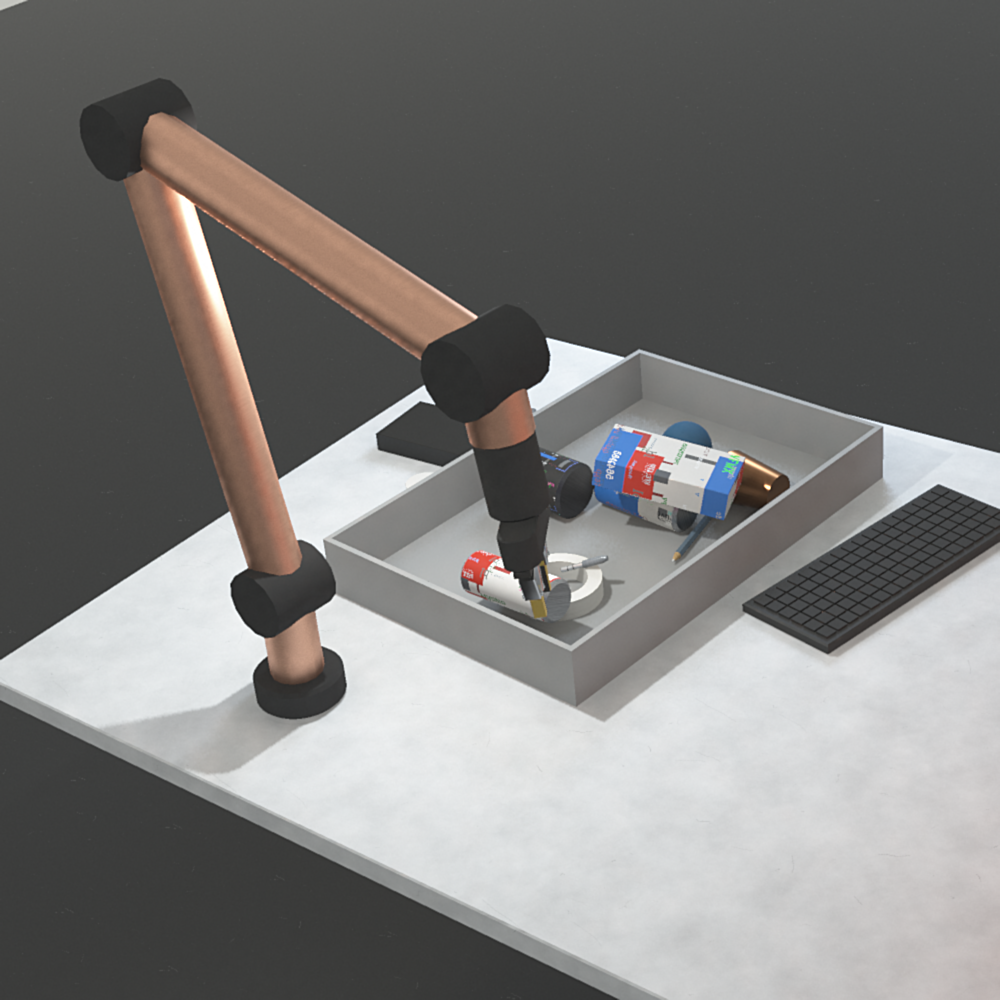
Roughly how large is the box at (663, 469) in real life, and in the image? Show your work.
Physical size ≈ 17.4 cm
Edges: (599, 452), (737, 489)
Size in the image = sqrt((737 - 599)^2 + (489 - 452)^2) = 143 px
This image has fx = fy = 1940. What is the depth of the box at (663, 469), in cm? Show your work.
Depth = focal length * physical size / size in the image = 1940 * 17.4 / 143 = 236.1 cm
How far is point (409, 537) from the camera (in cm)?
244.9
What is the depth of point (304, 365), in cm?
431.7
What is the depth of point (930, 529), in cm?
234.6
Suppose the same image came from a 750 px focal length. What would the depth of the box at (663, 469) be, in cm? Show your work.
Depth = focal length * physical size / size in the image = 750 * 17.4 / 143 = 91.3 cm
